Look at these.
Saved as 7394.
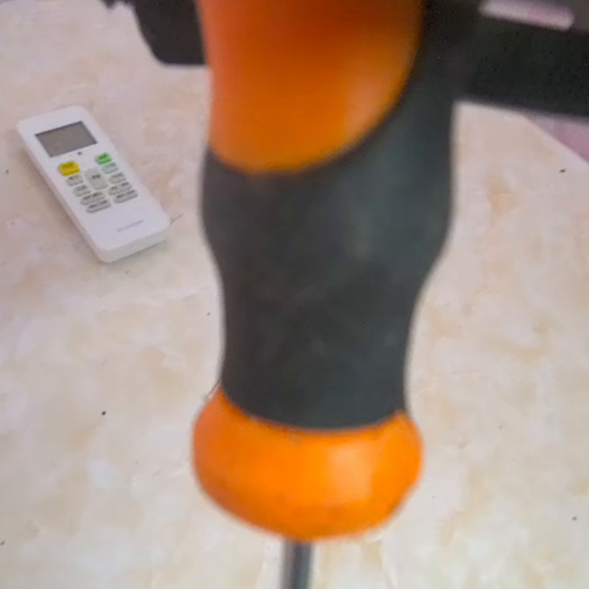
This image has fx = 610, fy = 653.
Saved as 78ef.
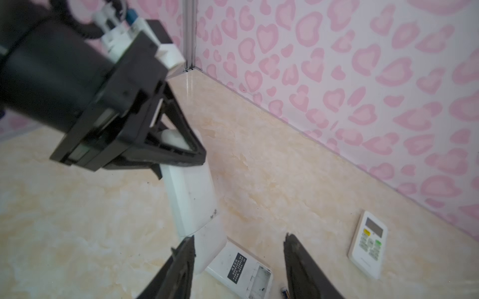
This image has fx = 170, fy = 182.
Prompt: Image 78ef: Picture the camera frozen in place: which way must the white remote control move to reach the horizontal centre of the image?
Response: left

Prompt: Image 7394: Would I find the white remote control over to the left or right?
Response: left

